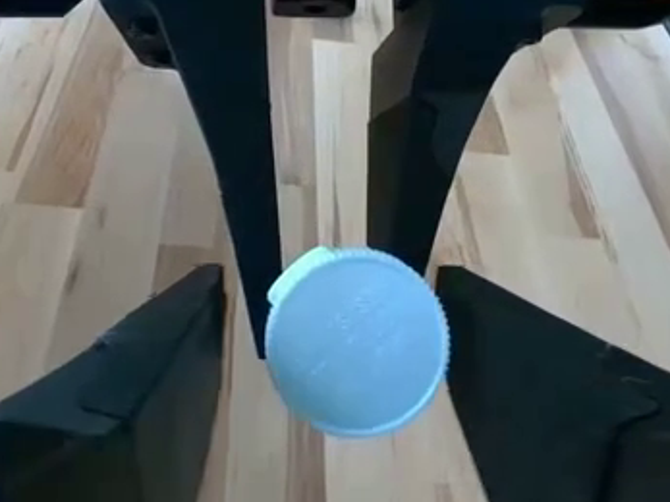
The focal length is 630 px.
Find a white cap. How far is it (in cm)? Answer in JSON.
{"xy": [354, 342], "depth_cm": 8.6}
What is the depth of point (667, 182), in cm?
42.1
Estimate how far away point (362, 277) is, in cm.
8.7
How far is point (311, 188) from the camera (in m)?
0.378
